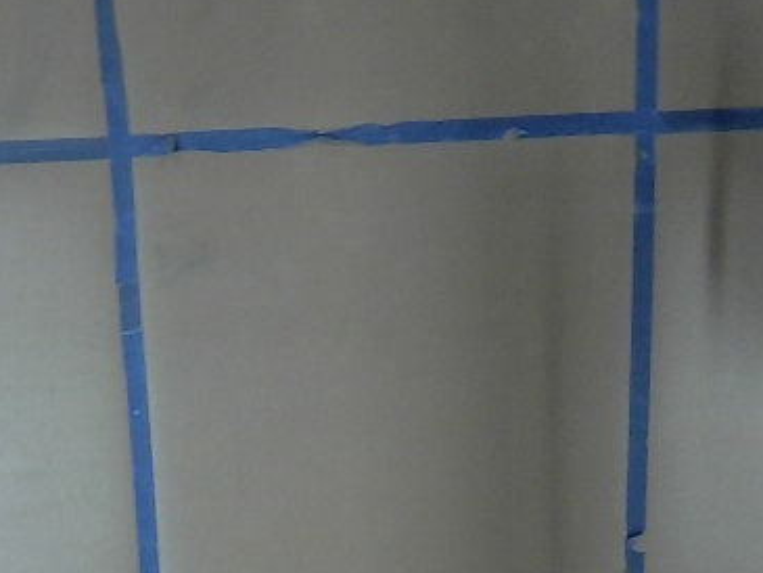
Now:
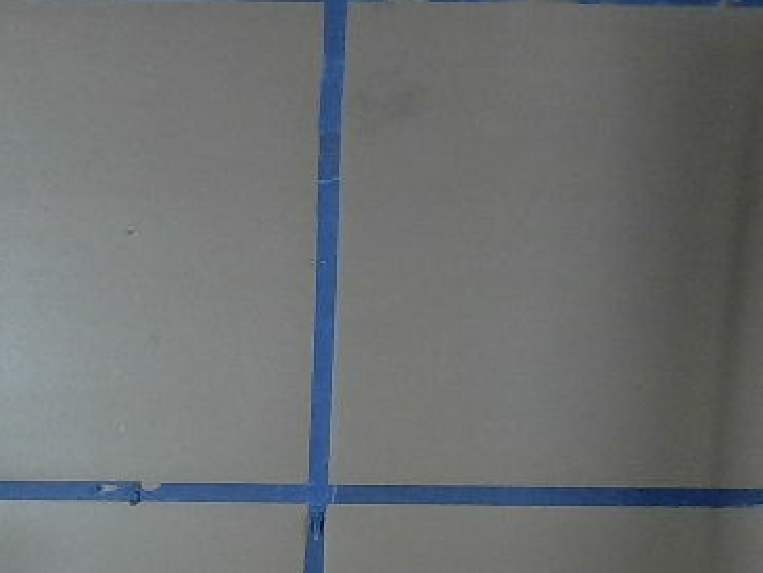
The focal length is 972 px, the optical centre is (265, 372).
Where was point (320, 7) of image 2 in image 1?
[106, 164]
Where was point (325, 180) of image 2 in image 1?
[128, 332]
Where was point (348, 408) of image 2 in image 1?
[174, 554]
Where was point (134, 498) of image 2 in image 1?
out of view
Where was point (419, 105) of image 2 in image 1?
[215, 253]
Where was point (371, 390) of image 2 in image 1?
[195, 534]
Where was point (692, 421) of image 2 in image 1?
[525, 545]
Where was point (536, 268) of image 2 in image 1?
[349, 405]
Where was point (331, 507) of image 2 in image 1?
out of view
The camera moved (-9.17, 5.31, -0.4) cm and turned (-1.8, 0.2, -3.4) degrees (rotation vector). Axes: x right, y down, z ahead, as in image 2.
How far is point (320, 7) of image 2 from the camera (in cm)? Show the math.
Same point in image 1: (106, 164)
Lens distortion: small
Corrected for the turn = (106, 164) rotated by (1.8, -0.2, 3.4) degrees = (115, 122)
Shift in x = 115 − 320 = -205 px
Pixels from centre = 115 − 265 = -150 px
Depth = (focal length × move right − pixels from centre × move ahead) / shift = (972 × (-9.17) − (-150) × (-0.4)) / (-205) = (-8913.24 − 60) / (-205) = -8973.24 / (-205) = 43.8 cm
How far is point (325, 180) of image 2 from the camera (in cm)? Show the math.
Same point in image 1: (128, 332)
Lens distortion: small
Corrected for the turn = (128, 332) rotated by (1.8, -0.2, 3.4) degrees = (128, 293)
Shift in x = 128 − 325 = -197 px
Pixels from centre = 128 − 265 = -137 px
Depth = (focal length × move right − pixels from centre × move ahead) / shift = (972 × (-9.17) − (-137) × (-0.4)) / (-197) = (-8913.24 − 54.8) / (-197) = -8968.04 / (-197) = 45.5 cm
